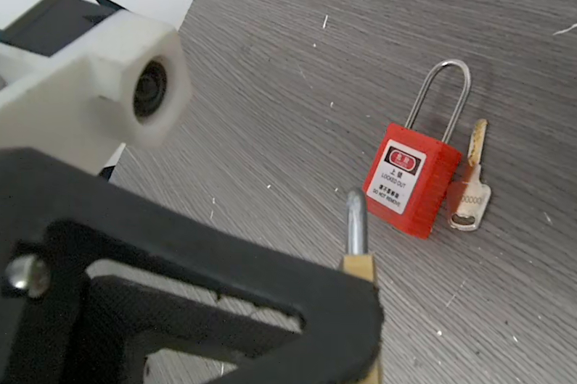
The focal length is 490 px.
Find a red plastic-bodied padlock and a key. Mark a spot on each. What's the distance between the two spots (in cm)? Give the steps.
Red plastic-bodied padlock: at (414, 168), depth ≈ 24.1 cm
Key: at (472, 204), depth ≈ 23.4 cm
Difference in the image plane ≈ 3.2 cm
Depth difference = 24.1 - 23.4 = 0.7 cm
Distance = sqrt(difference in the image plane^2 + depth difference^2) = sqrt(3.2^2 + 0.7^2) = 3.3 cm
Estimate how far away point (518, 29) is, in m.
0.248
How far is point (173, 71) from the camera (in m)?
0.160
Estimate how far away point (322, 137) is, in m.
0.325
